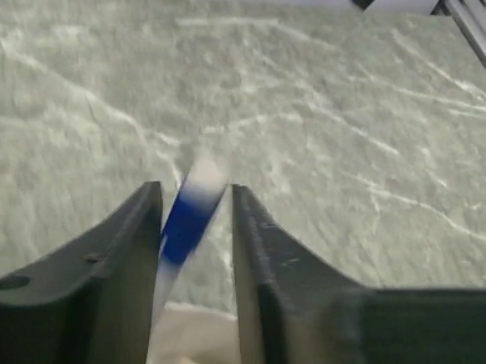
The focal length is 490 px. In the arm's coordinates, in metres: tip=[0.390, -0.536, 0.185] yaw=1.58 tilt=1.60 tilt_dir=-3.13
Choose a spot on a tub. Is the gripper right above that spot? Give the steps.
Tub: pixel (180, 333)
Where the gripper would land: (196, 194)
Error right in the image ≈ 0.001 m
Error up in the image ≈ -0.017 m
Image right, in the arm's axes = (cos(yaw), sin(yaw)) = (cos(1.58), sin(1.58)) = (-0.009, 1.000)
Image up, in the arm's axes = (-sin(yaw), cos(yaw)) = (-1.000, -0.009)
Move = error right * image right + error up * image up = 0.001 * (-0.009, 1.000) + (-0.017) * (-1.000, -0.009) = (0.017, 0.001) m
Target = tip + move = (0.390, -0.536) + (0.017, 0.001) = (0.407, -0.535) m
Distance to move = sqrt(0.017^2 + 0.001^2) = 0.017 m
Lined up (within 0.02 m)? 0.017 < 0.02, so yes
